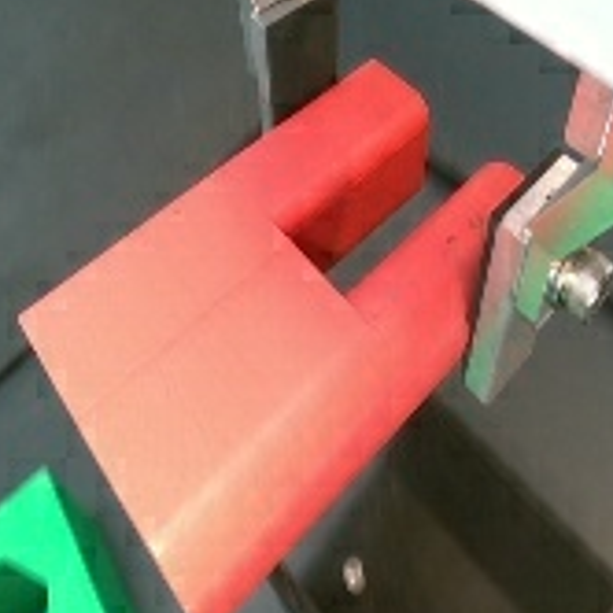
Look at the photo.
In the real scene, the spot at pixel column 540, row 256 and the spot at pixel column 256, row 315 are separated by 59 mm, point to point.
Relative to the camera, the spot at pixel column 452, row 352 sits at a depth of 135 mm.
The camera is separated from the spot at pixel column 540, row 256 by 110 mm.
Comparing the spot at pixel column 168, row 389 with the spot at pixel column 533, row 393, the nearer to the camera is the spot at pixel column 168, row 389.
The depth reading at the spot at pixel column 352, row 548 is 288 mm.
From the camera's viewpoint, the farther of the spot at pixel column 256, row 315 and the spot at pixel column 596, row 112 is the spot at pixel column 256, row 315.
